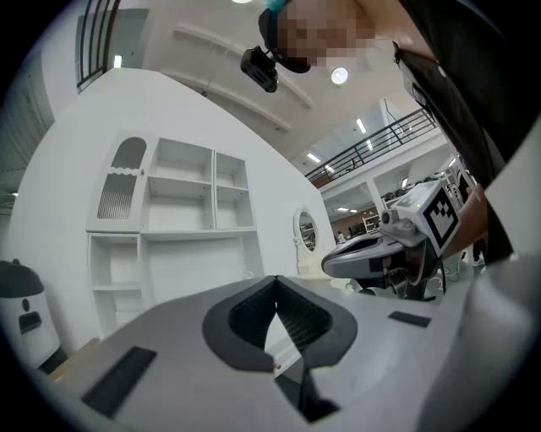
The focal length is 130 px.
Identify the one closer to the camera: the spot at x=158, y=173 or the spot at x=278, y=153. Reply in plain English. I'd say the spot at x=158, y=173.
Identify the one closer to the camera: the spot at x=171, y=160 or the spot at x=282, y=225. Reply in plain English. I'd say the spot at x=171, y=160.
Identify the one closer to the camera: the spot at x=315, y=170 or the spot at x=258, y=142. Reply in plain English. I'd say the spot at x=258, y=142.
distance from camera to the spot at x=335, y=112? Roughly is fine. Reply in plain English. Depth: 4.3 m.
